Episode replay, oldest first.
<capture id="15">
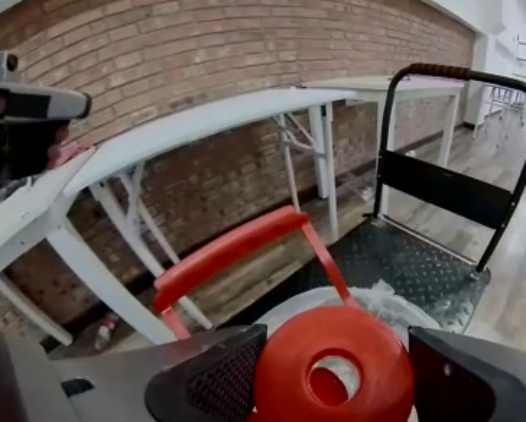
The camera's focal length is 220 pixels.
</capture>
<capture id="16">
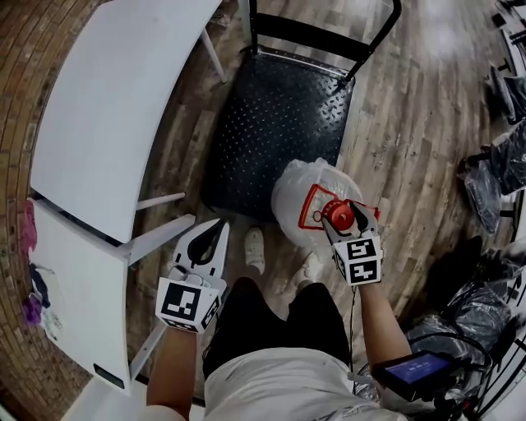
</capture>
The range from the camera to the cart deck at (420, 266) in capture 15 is 639 mm.
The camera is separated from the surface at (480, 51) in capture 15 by 1567 mm.
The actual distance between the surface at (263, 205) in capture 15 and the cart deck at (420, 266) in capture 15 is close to 933 mm.
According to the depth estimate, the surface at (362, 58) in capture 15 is 1187 mm from the camera.
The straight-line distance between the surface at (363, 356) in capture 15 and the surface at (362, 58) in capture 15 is 1658 mm.
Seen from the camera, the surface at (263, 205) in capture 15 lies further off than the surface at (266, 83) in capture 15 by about 293 mm.
